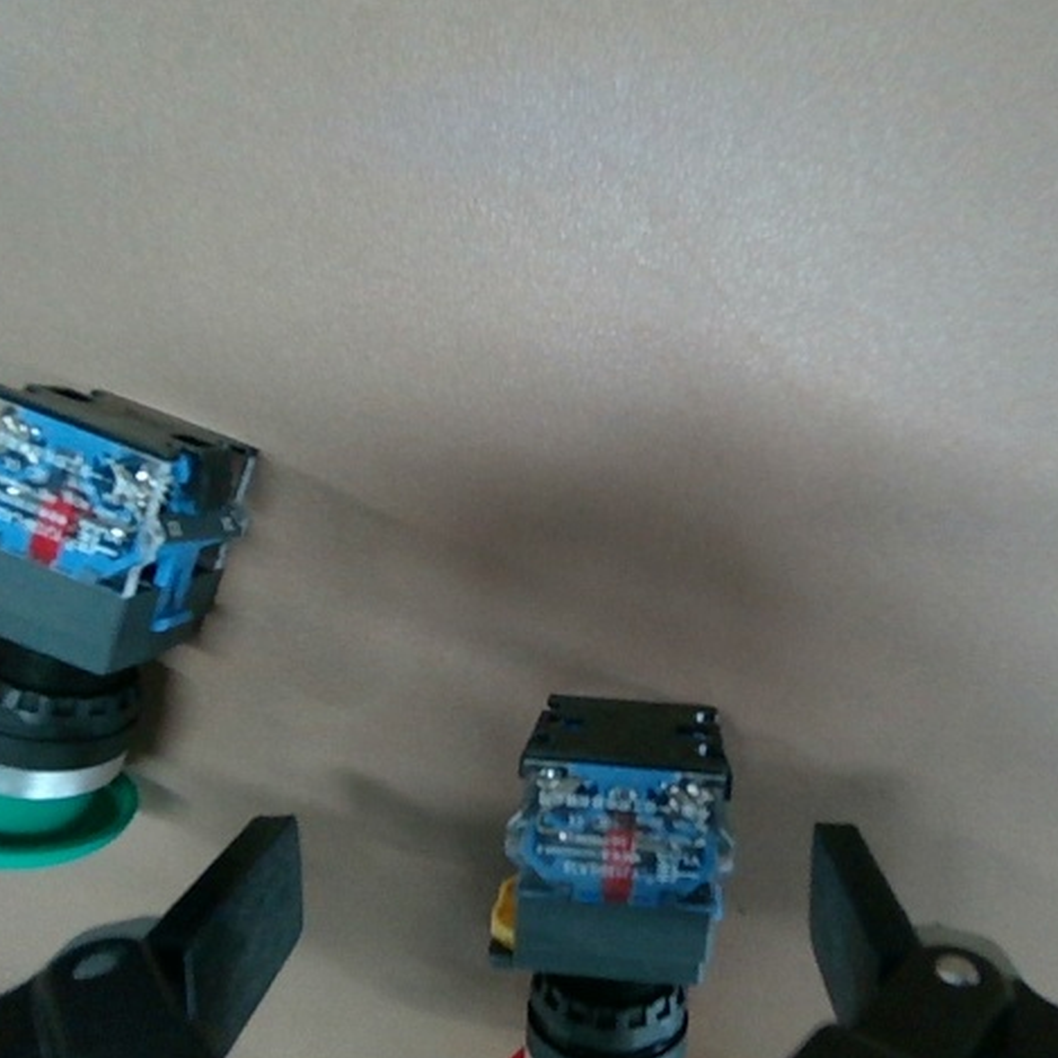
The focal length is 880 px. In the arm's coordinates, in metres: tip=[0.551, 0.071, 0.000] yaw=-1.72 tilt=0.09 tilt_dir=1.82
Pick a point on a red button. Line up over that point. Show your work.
Red button: at (616, 874)
Where the gripper would land: (564, 844)
Gap right in the picture ≈ 0.011 m
Gap up in the picture ≈ 0.006 m (measured parallel to the ground, though from here the point appears below the landing spot)
Picture right, in the arm's axes = (cos(yaw), sin(yaw)) = (cos(-1.72), sin(-1.72)) = (-0.149, -0.989)
Picture up, in the arm's axes = (-sin(yaw), cos(yaw)) = (0.989, -0.149)
Move = gap right × picture right + gap up × picture up = 0.011 × (-0.149, -0.989) + 0.006 × (0.989, -0.149) = (0.004, -0.012) m
Target = tip + move = (0.551, 0.071) + (0.004, -0.012) = (0.555, 0.059) m
Length of the move = √(0.004² + (-0.012)²) = 0.013 m
Lined up already (within 0.02 m)? 0.013 < 0.02, so yes
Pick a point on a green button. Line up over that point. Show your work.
Green button: at (62, 603)
Where the gripper would land: (564, 844)
Gap right in the picture ≈ -0.076 m
Gap up in the picture ≈ 0.051 m
Picture right, in the arm's axes = (cos(yaw), sin(yaw)) = (cos(-1.72), sin(-1.72)) = (-0.149, -0.989)
Picture up, in the arm's axes = (-sin(yaw), cos(yaw)) = (0.989, -0.149)
Move = gap right × picture right + gap up × picture up = -0.076 × (-0.149, -0.989) + 0.051 × (0.989, -0.149) = (0.062, 0.068) m
Target = tip + move = (0.551, 0.071) + (0.062, 0.068) = (0.613, 0.139) m
Length of the move = √(0.062² + 0.068²) = 0.092 m
Lined up already (within 0.02 m)? 0.092 ≥ 0.02, so no
